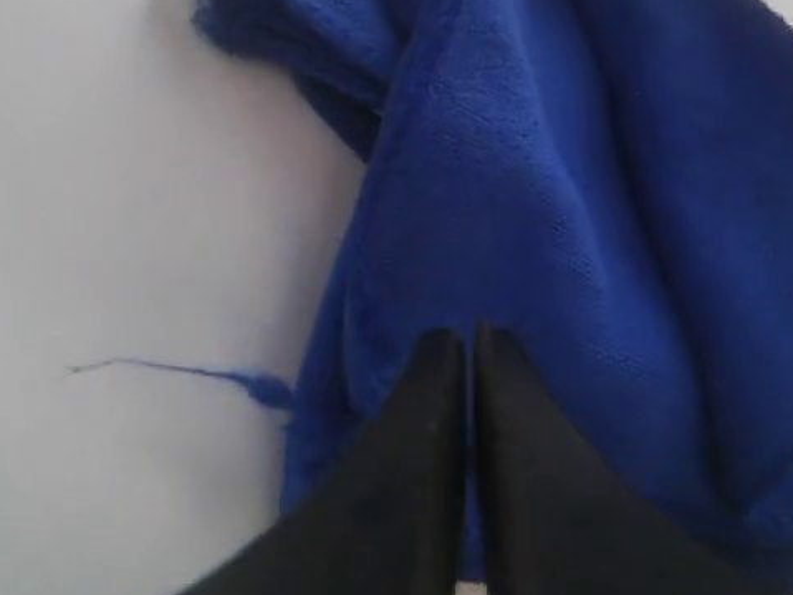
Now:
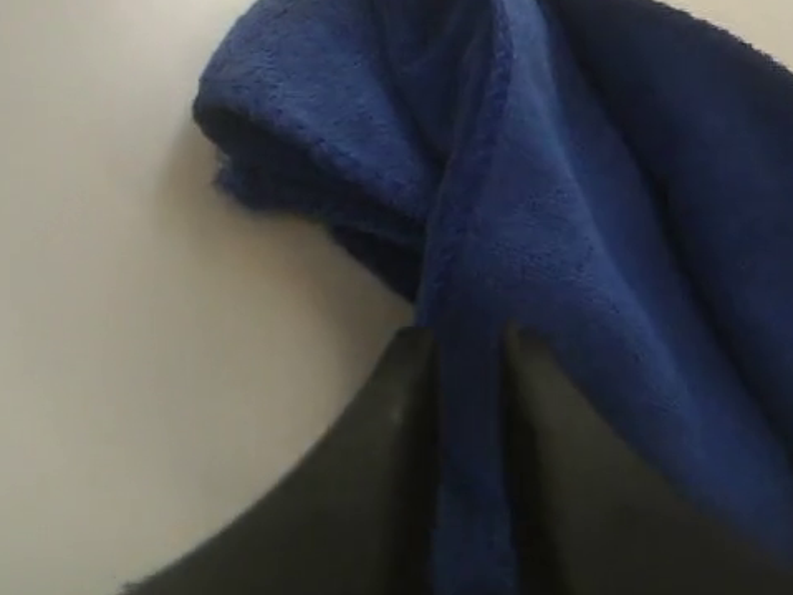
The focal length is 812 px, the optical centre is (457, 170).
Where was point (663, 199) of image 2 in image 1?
[607, 98]
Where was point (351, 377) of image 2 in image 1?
[305, 214]
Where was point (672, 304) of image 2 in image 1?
[602, 190]
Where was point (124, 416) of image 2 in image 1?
[95, 214]
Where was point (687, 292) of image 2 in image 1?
[617, 184]
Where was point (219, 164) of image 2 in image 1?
[199, 4]
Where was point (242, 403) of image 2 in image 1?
[203, 220]
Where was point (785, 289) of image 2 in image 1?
[703, 186]
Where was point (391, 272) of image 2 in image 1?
[350, 129]
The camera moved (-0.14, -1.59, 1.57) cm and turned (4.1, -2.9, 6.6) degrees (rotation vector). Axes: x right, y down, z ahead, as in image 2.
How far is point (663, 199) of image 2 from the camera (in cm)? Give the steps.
Same point in image 1: (607, 98)
Lens distortion: small
With the camera's turn undone = (607, 98) rotated by (-4.1, 2.9, -6.6) degrees = (643, 137)
Disparity in y = 137 - 199 = -62 px
Pixels from centre = 137 - 170 = -33 px
Depth = (focal length · move down - pixels from centre · move ahead) / disparity = (812 · (-1.59) - (-33) · 1.57) / (-62) = (-1291.08 - (-51.81)) / (-62) = -1239.27 / (-62) = 20.0 cm
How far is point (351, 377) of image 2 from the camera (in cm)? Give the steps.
Same point in image 1: (305, 214)
Lens distortion: small
With the camera's turn undone = (305, 214) rotated by (-4.1, 2.9, -6.6) degrees = (356, 287)
Disparity in y = 287 - 377 = -90 px
Pixels from centre = 287 - 170 = 117 px
Depth = (focal length · move down - pixels from centre · move ahead) / disparity = (812 · (-1.59) - 117 · 1.57) / (-90) = (-1291.08 - 183.69) / (-90) = -1474.77 / (-90) = 16.4 cm
